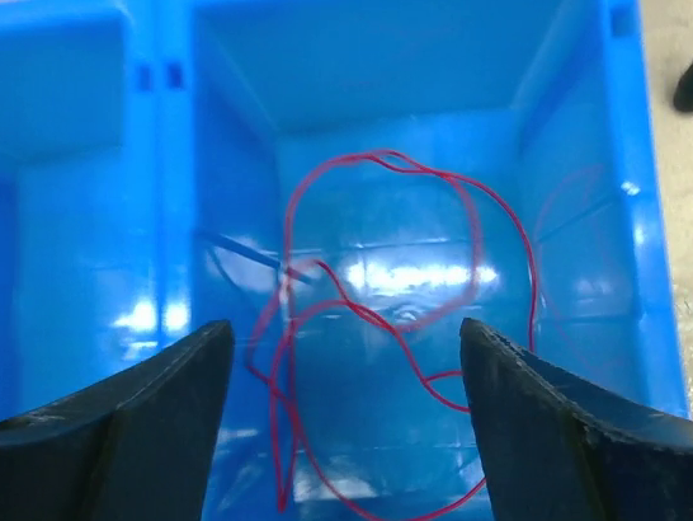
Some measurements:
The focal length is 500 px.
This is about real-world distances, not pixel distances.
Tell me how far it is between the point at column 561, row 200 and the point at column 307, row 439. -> 6.5 inches
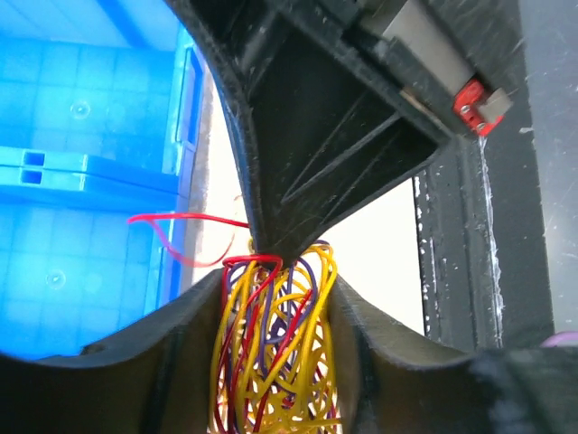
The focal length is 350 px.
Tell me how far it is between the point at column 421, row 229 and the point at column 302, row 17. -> 10.7 inches
